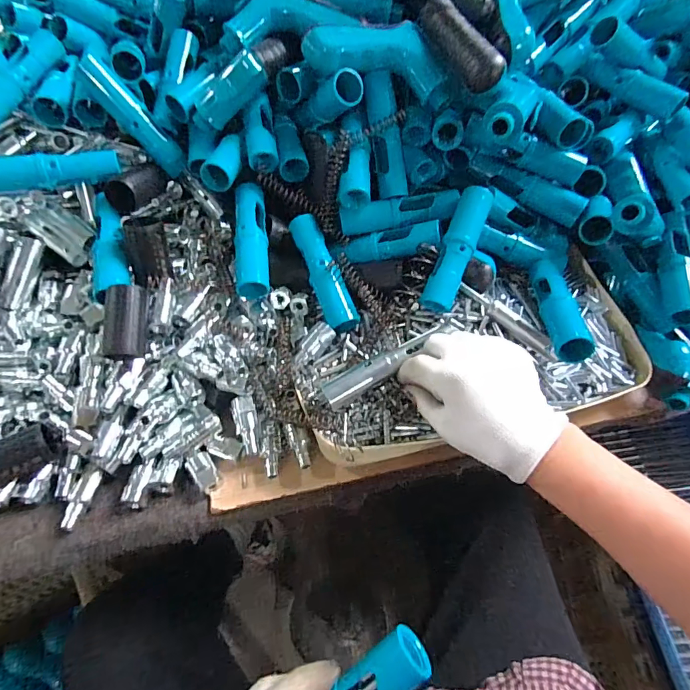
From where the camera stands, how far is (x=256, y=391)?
16.03 inches

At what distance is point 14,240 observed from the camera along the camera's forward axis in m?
0.453

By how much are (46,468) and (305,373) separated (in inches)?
9.69

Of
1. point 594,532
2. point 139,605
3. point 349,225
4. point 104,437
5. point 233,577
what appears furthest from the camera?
point 233,577

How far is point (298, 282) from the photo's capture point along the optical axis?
45.3 cm

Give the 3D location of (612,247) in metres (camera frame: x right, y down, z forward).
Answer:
(0.287, -0.105, 0.450)

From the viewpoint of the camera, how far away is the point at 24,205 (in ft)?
1.450

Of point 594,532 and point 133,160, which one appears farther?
point 133,160

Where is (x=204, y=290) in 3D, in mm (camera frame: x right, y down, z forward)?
(-135, -53, 421)

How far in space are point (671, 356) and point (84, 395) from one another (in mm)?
548

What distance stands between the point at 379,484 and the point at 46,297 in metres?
0.703

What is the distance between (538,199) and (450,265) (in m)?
0.134

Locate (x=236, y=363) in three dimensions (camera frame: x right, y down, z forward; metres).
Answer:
(-0.096, 0.016, 0.390)

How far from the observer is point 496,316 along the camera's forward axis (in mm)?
398

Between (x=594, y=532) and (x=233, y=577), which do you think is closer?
(x=594, y=532)

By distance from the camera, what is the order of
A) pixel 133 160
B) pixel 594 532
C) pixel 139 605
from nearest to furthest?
pixel 594 532
pixel 133 160
pixel 139 605

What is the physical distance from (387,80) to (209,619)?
75.7cm

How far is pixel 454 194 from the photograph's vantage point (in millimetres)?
431

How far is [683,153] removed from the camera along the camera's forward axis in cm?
45.2

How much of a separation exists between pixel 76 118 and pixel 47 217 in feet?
0.376

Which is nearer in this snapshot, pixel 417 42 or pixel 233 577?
pixel 417 42

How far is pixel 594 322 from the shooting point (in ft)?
1.426

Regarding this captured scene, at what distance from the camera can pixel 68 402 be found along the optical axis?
1.316 ft
